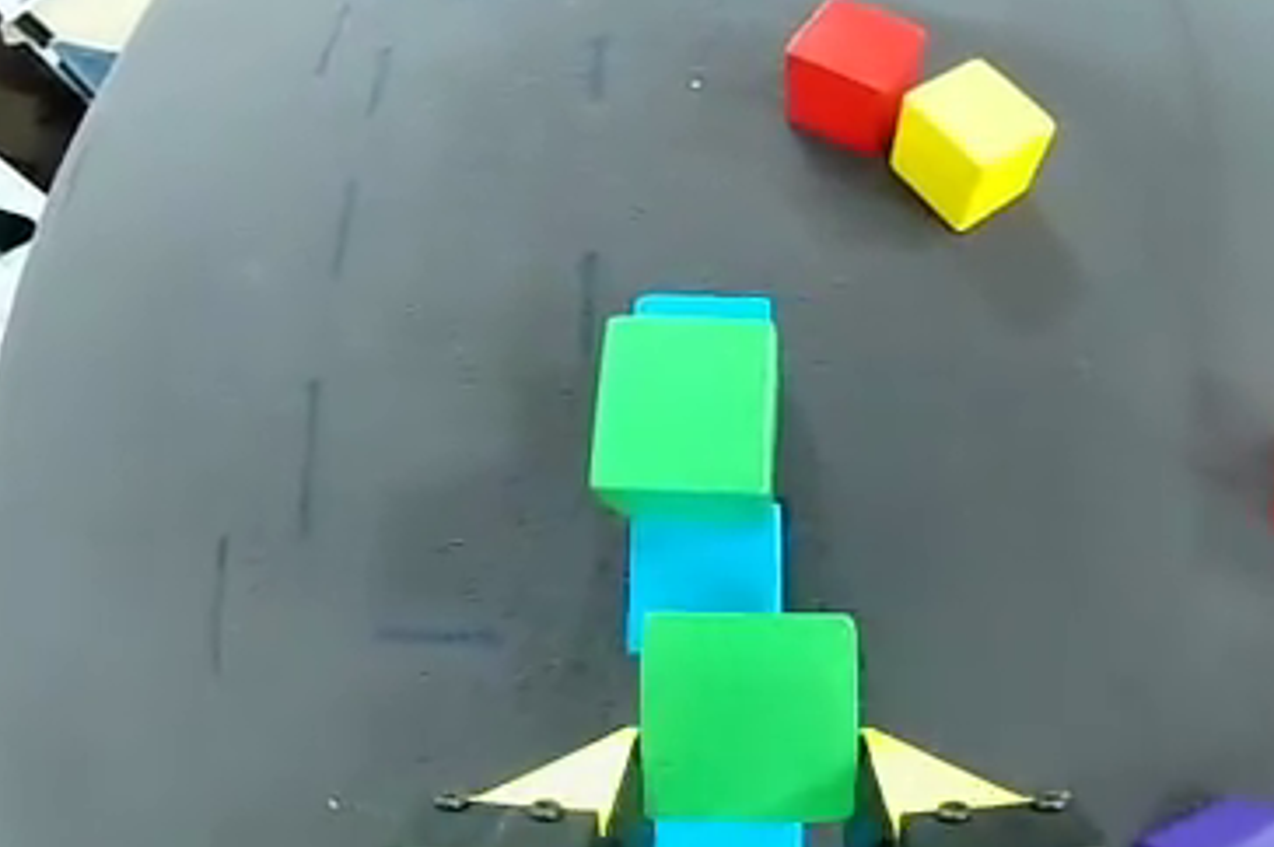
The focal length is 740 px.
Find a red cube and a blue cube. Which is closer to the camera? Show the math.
Red cube: at (859, 57), depth ≈ 17.5 cm
Blue cube: at (687, 565), depth ≈ 14.3 cm
Compare the depths: 14.3 < 17.5
Closer: blue cube
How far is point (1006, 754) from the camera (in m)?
0.158
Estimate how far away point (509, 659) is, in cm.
16.8
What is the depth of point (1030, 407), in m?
0.180
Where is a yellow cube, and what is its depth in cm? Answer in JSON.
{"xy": [974, 138], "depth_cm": 16.6}
